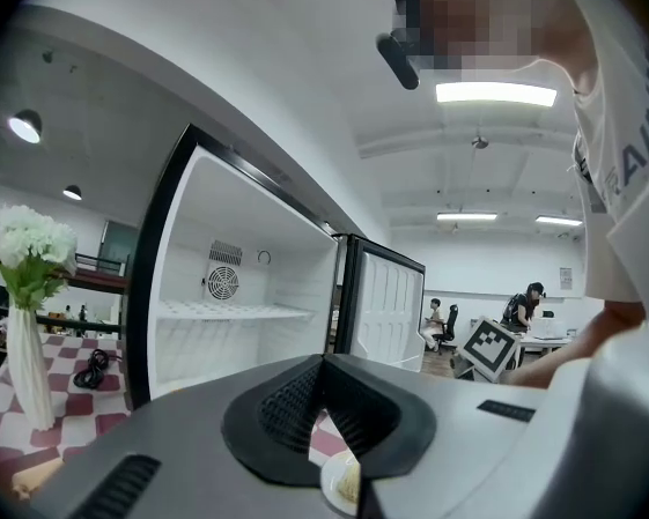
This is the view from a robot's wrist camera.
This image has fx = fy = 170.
I want to know how far the surface at (338, 215) is from the surface at (343, 141). I need it in meters.
1.08 meters
Where along the depth axis is the surface at (338, 215), counting from the camera in meters?
2.41 meters
Which is nearer to the camera, would you say: the surface at (192, 239) or the surface at (383, 200)?
the surface at (192, 239)
Please report the distance between the lens and the surface at (458, 268). I need it in meters.
3.88 meters
Let me know the depth of the surface at (454, 201). I need it in meters.
3.42 meters
If I drew a straight line from the surface at (383, 200) to the surface at (458, 268), how long would it be in meters?
2.61 meters
What is the distance between the camera and the surface at (412, 288) in meters?
0.60 meters
